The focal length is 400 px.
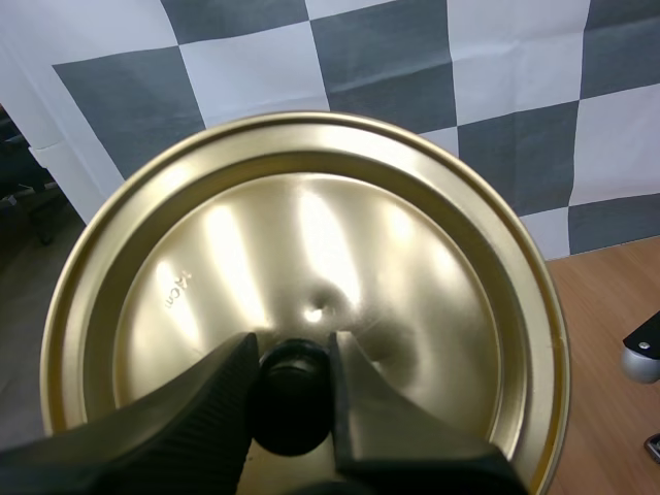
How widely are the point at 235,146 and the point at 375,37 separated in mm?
379

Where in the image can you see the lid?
(308, 258)

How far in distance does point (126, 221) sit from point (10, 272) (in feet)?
9.439

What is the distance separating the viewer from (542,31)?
46.4 cm

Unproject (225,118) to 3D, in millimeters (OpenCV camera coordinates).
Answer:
(-141, -162, 503)

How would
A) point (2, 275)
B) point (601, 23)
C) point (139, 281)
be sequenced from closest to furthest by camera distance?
point (139, 281) < point (601, 23) < point (2, 275)

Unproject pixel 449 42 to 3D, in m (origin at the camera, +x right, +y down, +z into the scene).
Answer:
(0.131, -0.240, 0.468)

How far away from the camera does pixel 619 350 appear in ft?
1.581

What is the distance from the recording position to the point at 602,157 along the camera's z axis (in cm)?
54.0

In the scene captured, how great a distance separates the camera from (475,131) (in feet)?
1.716

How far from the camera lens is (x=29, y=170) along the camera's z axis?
2.269 metres

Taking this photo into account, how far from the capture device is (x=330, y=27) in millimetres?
456

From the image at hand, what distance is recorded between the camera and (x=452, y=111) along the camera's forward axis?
0.509 metres

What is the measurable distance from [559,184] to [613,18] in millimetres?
204

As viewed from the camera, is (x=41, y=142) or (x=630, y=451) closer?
(x=630, y=451)

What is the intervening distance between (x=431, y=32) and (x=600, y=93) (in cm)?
23.1

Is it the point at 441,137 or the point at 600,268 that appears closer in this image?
the point at 441,137

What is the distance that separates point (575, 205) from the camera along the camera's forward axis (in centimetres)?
58.0
